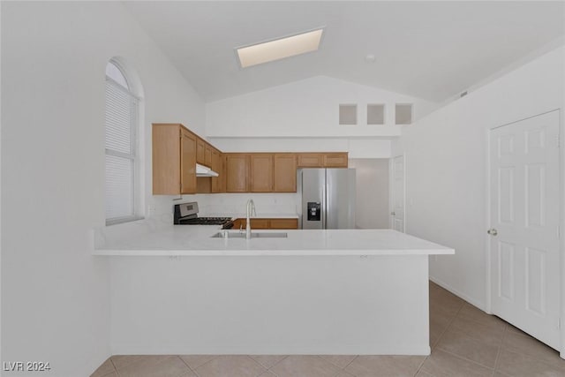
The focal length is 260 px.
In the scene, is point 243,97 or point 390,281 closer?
point 390,281

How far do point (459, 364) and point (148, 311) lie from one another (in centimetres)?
249

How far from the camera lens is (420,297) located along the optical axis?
7.05ft

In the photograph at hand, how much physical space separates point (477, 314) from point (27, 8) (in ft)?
14.5

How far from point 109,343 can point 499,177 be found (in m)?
3.96

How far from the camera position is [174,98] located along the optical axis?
3.37 metres

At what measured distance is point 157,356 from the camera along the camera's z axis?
7.01ft

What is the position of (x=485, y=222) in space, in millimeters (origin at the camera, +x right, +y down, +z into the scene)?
(2249, 382, 2930)

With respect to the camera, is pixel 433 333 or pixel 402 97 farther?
pixel 402 97

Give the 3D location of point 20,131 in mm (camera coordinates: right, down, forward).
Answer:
(-1381, -298, 1393)

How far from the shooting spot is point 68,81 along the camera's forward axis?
5.56 ft

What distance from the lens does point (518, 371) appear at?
6.40 ft

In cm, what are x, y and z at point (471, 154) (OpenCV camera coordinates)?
(224, -41, 312)

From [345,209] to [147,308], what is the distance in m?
3.47

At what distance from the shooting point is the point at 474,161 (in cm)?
309

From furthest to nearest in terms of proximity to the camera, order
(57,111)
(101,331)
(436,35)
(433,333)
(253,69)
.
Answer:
(253,69) > (436,35) > (433,333) > (101,331) > (57,111)

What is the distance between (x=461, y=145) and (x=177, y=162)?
133 inches

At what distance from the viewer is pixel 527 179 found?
7.97 feet

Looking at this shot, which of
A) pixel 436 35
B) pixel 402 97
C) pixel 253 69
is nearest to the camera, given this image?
pixel 436 35

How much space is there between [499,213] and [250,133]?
3.84 m

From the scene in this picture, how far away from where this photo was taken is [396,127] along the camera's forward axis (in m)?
4.92

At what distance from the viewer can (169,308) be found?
2.16 m
